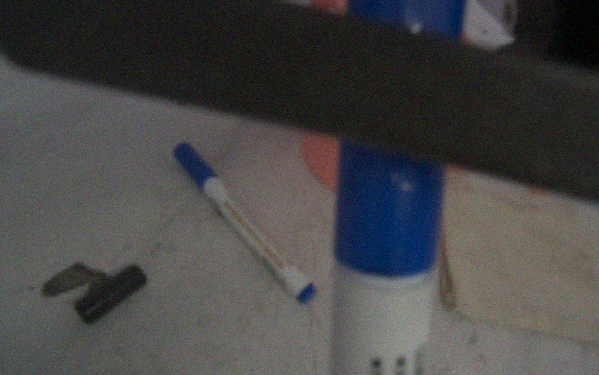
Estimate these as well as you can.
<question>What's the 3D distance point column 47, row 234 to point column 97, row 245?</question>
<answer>2.7 centimetres.</answer>
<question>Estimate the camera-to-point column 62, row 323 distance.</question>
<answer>24.2 centimetres.</answer>
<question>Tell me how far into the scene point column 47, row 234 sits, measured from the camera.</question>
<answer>27.1 centimetres.</answer>
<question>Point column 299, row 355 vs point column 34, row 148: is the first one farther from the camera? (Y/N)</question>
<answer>N.</answer>
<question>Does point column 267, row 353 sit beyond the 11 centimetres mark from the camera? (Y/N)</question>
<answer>Y.</answer>
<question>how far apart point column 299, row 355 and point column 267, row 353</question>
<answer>1.9 centimetres.</answer>
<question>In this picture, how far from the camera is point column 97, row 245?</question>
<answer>27.2 centimetres.</answer>
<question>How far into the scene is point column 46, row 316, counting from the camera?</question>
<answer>24.4 centimetres.</answer>
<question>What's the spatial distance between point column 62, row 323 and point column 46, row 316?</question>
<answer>0.9 centimetres.</answer>
